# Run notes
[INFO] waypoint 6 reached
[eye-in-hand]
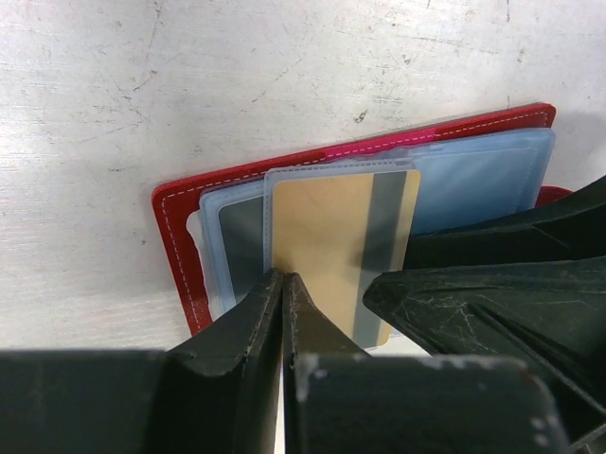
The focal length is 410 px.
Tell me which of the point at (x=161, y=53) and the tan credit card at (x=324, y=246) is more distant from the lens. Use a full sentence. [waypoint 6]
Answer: From the camera's viewpoint, the farther of the point at (x=161, y=53) and the tan credit card at (x=324, y=246) is the tan credit card at (x=324, y=246).
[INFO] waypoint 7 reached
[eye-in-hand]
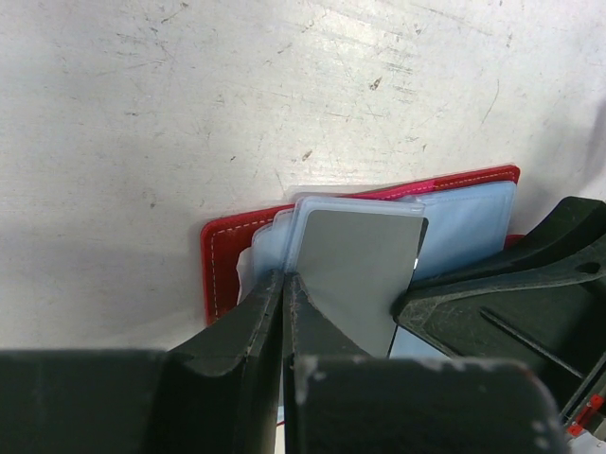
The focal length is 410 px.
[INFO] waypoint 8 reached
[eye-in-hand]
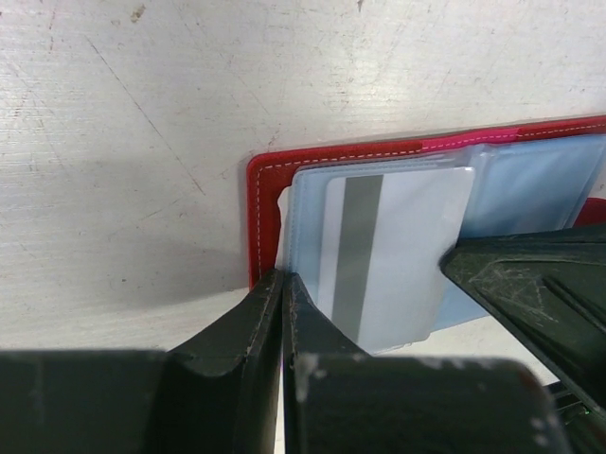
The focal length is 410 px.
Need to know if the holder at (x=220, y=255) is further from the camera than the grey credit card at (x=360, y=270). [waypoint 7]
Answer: no
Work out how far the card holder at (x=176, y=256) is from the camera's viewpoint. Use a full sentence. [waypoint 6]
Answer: In camera coordinates, the card holder at (x=176, y=256) has a depth of 14.0 centimeters.
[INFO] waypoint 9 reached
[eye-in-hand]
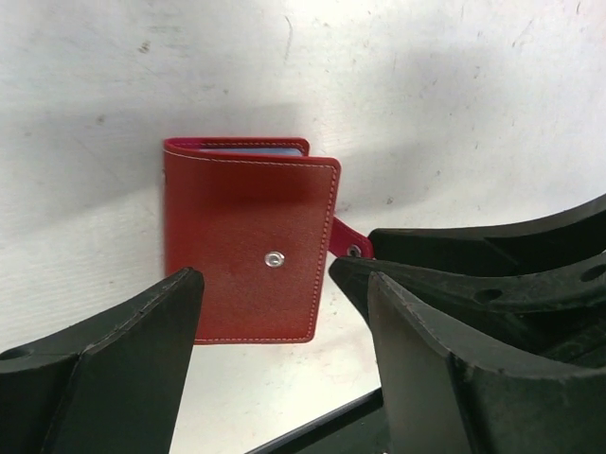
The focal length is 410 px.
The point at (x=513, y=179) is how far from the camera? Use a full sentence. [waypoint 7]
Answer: The camera sees the point at (x=513, y=179) at a depth of 20.5 centimeters.
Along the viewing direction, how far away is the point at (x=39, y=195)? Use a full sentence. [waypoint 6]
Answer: Along the camera's viewing axis, the point at (x=39, y=195) is 11.3 centimeters out.
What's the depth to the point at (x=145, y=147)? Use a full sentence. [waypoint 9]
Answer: The camera is separated from the point at (x=145, y=147) by 17.8 centimeters.
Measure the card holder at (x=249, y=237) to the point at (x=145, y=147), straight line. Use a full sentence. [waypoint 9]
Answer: The actual distance between the card holder at (x=249, y=237) and the point at (x=145, y=147) is close to 6.1 centimeters.
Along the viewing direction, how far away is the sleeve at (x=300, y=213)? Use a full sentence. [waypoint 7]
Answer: The photo places the sleeve at (x=300, y=213) at a depth of 14.3 centimeters.
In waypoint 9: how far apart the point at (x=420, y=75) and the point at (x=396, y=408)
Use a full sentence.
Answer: From the point at (x=420, y=75) to the point at (x=396, y=408) it is 19.7 centimeters.
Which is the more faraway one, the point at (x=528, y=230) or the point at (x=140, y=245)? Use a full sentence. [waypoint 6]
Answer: Seen from the camera, of the point at (x=528, y=230) and the point at (x=140, y=245) the further one is the point at (x=528, y=230).
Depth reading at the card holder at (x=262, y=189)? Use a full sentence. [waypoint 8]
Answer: Relative to the camera, the card holder at (x=262, y=189) sits at a depth of 12.7 centimeters.
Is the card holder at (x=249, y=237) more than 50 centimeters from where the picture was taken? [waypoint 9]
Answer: no
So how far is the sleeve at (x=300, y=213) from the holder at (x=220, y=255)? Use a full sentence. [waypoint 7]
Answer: A straight line from the sleeve at (x=300, y=213) to the holder at (x=220, y=255) would be 3.1 centimeters long.
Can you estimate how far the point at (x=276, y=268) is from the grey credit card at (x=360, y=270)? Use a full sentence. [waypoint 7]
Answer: distance from the grey credit card at (x=360, y=270) to the point at (x=276, y=268) is roughly 3.7 centimeters
